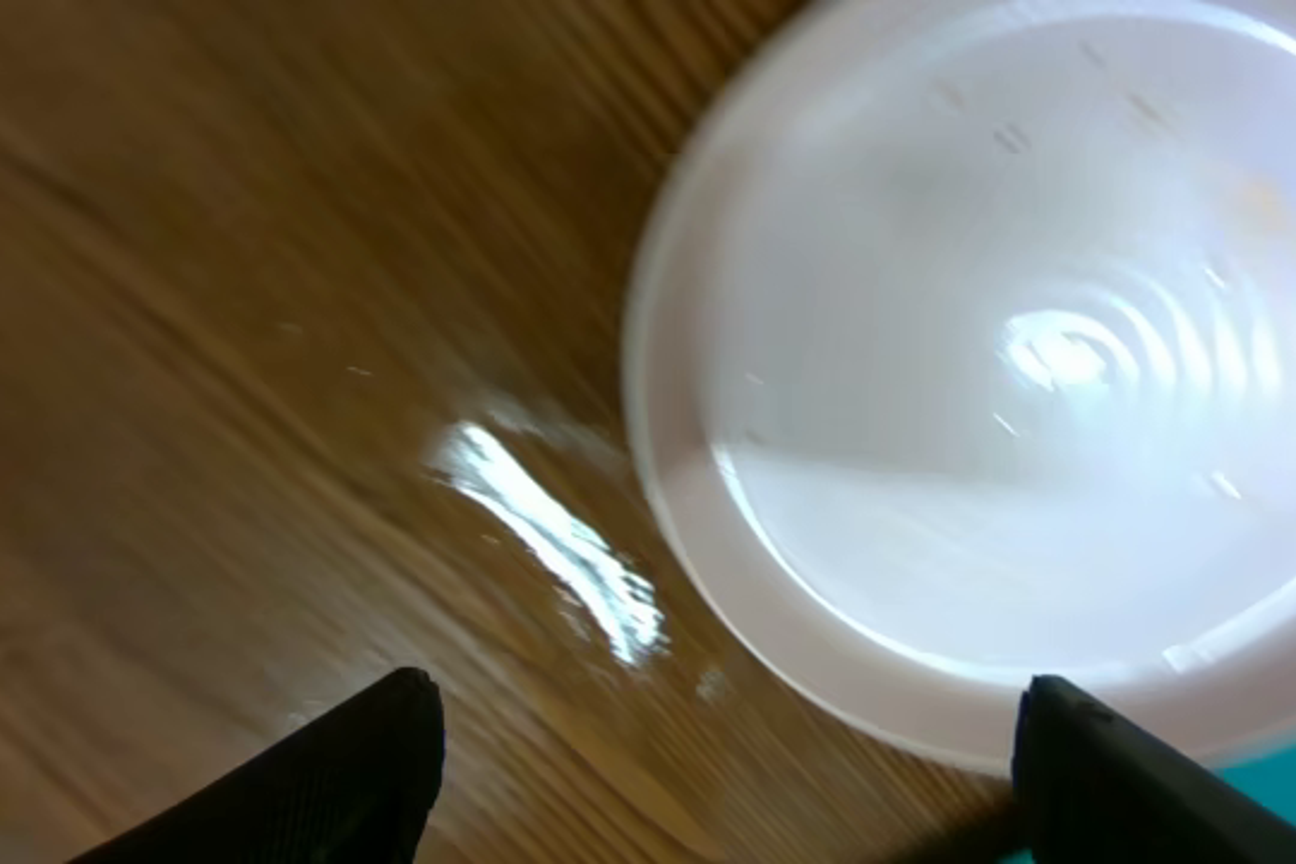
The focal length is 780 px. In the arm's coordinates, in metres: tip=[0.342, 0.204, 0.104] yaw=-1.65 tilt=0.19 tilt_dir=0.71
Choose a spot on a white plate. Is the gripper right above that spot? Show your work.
White plate: pixel (1064, 265)
Going straight down, the gripper lands at: (783, 436)
Offset right in the image ≈ 0.062 m
Offset up in the image ≈ 0.044 m
Image right, in the arm's axes = (cos(yaw), sin(yaw)) = (cos(-1.65), sin(-1.65)) = (-0.079, -0.997)
Image up, in the arm's axes = (-sin(yaw), cos(yaw)) = (0.997, -0.079)
Move = offset right × image right + offset up × image up = 0.062 × (-0.079, -0.997) + 0.044 × (0.997, -0.079) = (0.039, -0.065) m
Target = tip + move = (0.342, 0.204) + (0.039, -0.065) = (0.381, 0.139) m
Distance to move = √(0.039² + (-0.065)²) = 0.076 m
Lined up (within 0.02 m)? 0.076 ≥ 0.02, so no
